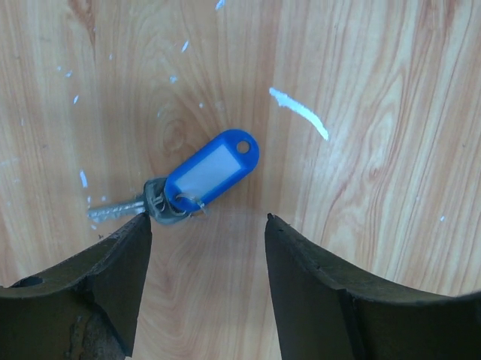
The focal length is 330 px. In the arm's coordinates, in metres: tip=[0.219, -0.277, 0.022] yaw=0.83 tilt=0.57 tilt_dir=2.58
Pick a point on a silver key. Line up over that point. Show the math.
Silver key: pixel (150, 202)
Spot straight below the gripper: (210, 211)
Offset right in the image ≈ -0.028 m
Offset up in the image ≈ 0.005 m
Image right, in the arm's axes = (cos(yaw), sin(yaw)) = (cos(0.83), sin(0.83)) = (0.675, 0.738)
Image up, in the arm's axes = (-sin(yaw), cos(yaw)) = (-0.738, 0.675)
Move = offset right × image right + offset up × image up = -0.028 × (0.675, 0.738) + 0.005 × (-0.738, 0.675) = (-0.023, -0.017) m
Goal = tip + move = (0.219, -0.277) + (-0.023, -0.017) = (0.196, -0.294) m
Distance to move = √((-0.023)² + (-0.017)²) = 0.029 m
Lined up already (within 0.02 m)? 0.029 ≥ 0.02, so no
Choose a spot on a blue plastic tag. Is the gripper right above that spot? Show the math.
Blue plastic tag: pixel (224, 161)
Spot straight below the gripper: (210, 211)
Offset right in the image ≈ 0.007 m
Offset up in the image ≈ 0.028 m
Image right, in the arm's axes = (cos(yaw), sin(yaw)) = (cos(0.83), sin(0.83)) = (0.675, 0.738)
Image up, in the arm's axes = (-sin(yaw), cos(yaw)) = (-0.738, 0.675)
Move = offset right × image right + offset up × image up = 0.007 × (0.675, 0.738) + 0.028 × (-0.738, 0.675) = (-0.016, 0.024) m
Goal = tip + move = (0.219, -0.277) + (-0.016, 0.024) = (0.203, -0.253) m
Distance to move = √((-0.016)² + 0.024²) = 0.029 m
Lined up (within 0.02 m)? 0.029 ≥ 0.02, so no
